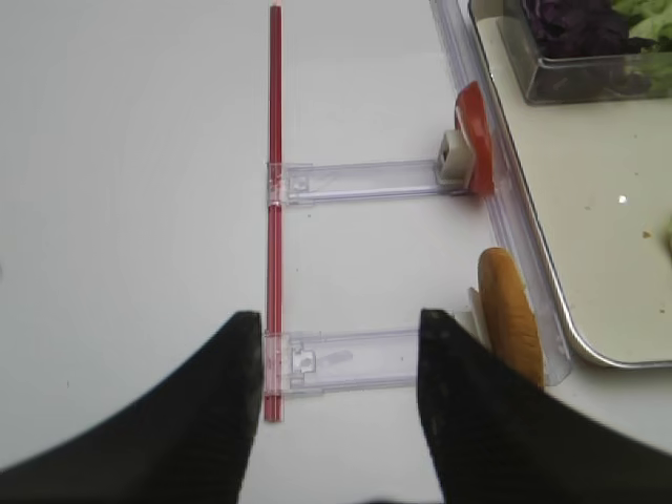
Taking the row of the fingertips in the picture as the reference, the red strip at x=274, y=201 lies above it.
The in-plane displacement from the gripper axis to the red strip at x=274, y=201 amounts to 4.7cm to the left and 5.5cm down.
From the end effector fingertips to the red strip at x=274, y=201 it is 28.4cm.
